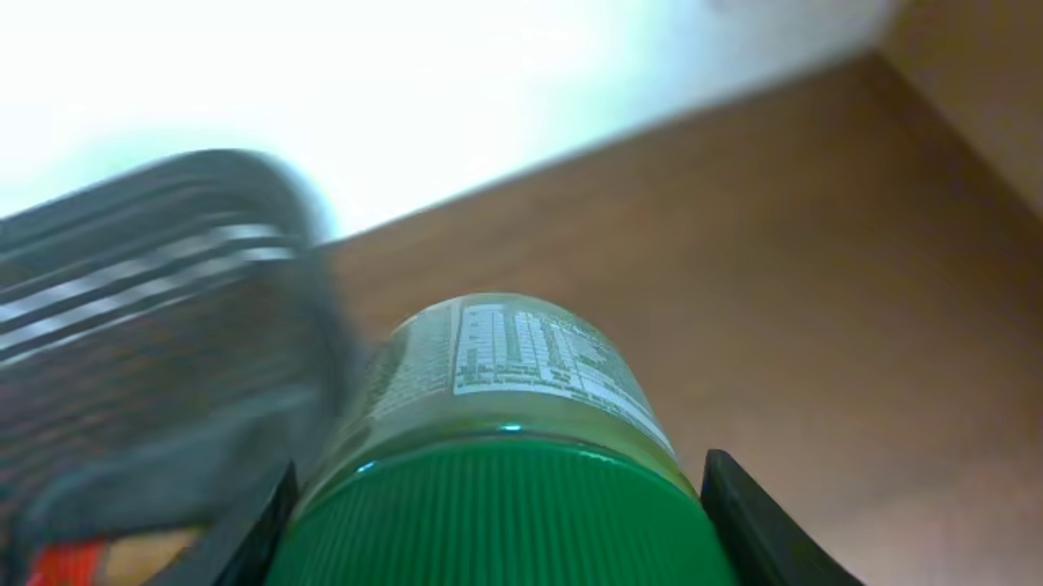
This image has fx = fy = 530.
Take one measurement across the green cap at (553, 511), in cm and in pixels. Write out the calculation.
Actual span ≈ 5.3 cm
Endpoints: (303, 511), (703, 511)
Apparent span = 703 - 303 = 400 px
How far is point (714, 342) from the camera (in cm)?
48.1
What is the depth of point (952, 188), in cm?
51.6
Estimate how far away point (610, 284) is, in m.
0.518
